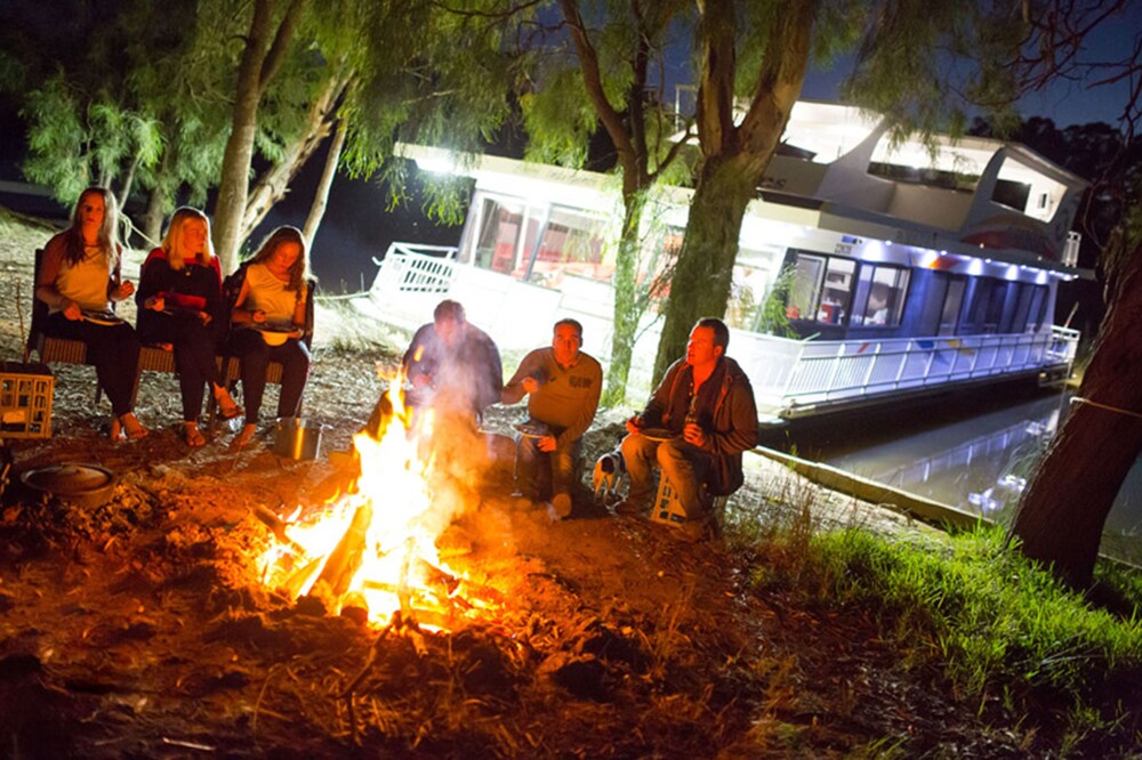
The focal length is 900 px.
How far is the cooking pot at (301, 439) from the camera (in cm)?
590.6
